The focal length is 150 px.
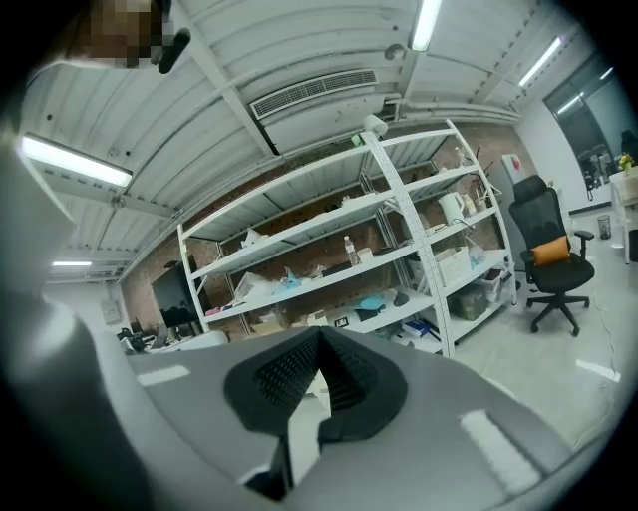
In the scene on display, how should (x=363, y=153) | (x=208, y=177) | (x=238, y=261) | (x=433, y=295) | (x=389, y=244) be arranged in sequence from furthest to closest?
(x=208, y=177), (x=389, y=244), (x=238, y=261), (x=363, y=153), (x=433, y=295)

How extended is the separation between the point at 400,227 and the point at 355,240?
20.52 inches

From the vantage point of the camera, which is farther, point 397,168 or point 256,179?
point 256,179

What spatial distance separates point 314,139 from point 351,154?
0.89 metres

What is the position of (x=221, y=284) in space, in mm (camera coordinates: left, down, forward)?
(1326, 424, 1786)

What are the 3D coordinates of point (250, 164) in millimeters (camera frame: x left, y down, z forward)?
(977, -1244, 1813)

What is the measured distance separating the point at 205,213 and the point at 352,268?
2.24 meters

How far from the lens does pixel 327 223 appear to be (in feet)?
4.04

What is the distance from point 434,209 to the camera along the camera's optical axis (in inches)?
59.59

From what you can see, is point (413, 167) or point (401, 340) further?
point (413, 167)

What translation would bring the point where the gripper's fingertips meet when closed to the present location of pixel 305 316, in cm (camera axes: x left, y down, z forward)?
(12.0, 47.7, 108.9)

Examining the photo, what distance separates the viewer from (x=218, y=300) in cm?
178.7

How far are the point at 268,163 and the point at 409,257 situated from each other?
198.4cm

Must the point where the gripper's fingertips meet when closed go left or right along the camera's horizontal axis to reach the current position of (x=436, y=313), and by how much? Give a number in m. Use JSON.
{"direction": "right", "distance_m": 0.856}

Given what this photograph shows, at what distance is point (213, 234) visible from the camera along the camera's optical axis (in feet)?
4.86

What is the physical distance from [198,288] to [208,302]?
10.05 inches

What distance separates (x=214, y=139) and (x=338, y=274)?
199.5 cm

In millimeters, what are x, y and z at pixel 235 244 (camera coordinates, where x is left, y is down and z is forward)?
(1086, -119, 1773)

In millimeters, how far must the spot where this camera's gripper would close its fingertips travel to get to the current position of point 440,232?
1220

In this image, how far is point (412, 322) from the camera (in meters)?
1.25

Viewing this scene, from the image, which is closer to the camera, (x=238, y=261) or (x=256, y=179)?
(x=238, y=261)

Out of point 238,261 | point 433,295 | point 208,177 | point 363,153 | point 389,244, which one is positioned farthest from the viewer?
point 208,177

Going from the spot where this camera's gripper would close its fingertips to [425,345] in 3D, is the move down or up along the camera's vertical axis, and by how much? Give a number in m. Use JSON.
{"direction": "down", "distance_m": 0.686}

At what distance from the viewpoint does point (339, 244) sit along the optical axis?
1646mm

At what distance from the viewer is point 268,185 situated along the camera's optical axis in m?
1.07

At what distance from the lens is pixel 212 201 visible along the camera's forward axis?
1852 mm

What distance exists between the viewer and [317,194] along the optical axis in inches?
62.72
